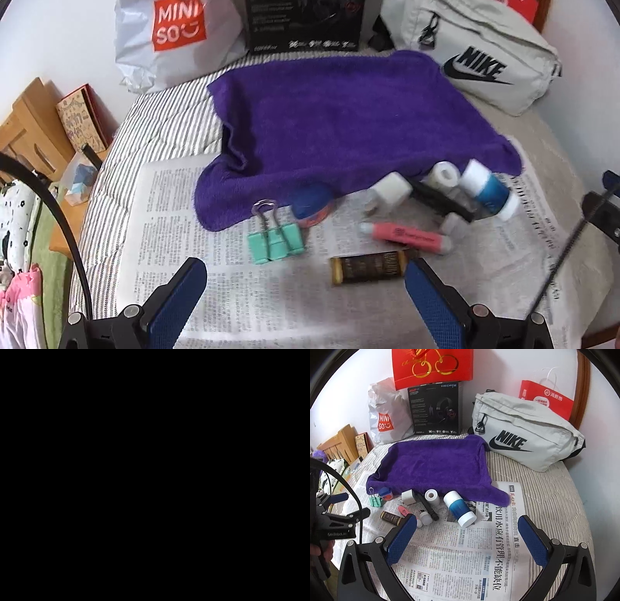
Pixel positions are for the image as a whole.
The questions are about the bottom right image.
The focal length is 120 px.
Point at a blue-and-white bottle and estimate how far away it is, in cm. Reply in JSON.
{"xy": [460, 509], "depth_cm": 22.6}
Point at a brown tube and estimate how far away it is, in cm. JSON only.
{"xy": [390, 518], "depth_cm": 22.5}
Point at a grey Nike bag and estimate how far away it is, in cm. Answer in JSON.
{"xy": [523, 434], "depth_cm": 30.5}
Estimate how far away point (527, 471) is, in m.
0.351
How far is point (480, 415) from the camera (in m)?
0.353
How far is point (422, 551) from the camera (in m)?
0.191
